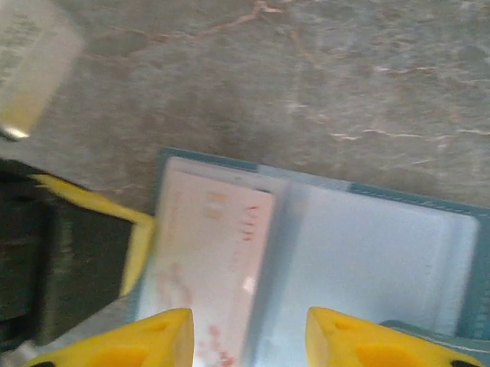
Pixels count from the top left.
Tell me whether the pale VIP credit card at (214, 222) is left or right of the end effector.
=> left
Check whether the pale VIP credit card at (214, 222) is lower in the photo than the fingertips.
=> no
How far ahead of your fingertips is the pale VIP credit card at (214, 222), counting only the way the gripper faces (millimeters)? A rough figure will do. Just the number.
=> 67
